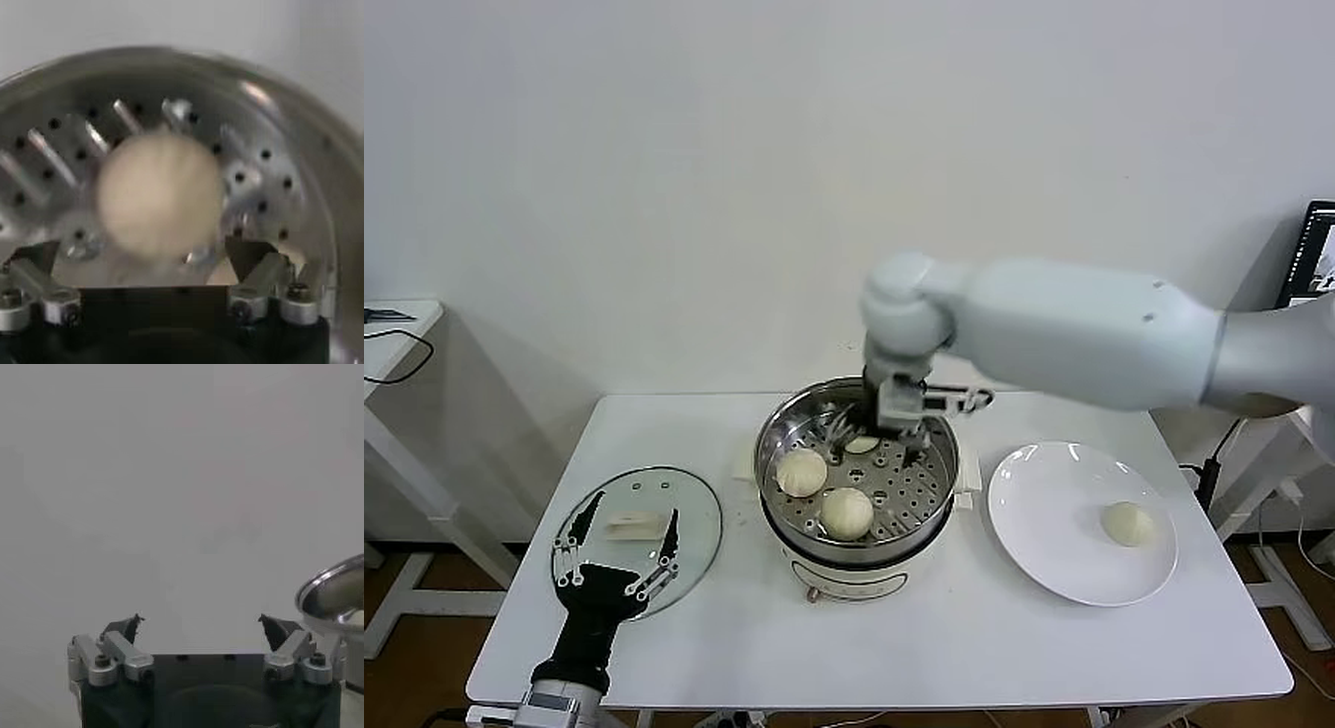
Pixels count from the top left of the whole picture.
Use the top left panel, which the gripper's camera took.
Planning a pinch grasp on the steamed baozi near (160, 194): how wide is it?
around 7.2 cm
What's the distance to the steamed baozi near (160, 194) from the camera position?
around 23.4 cm
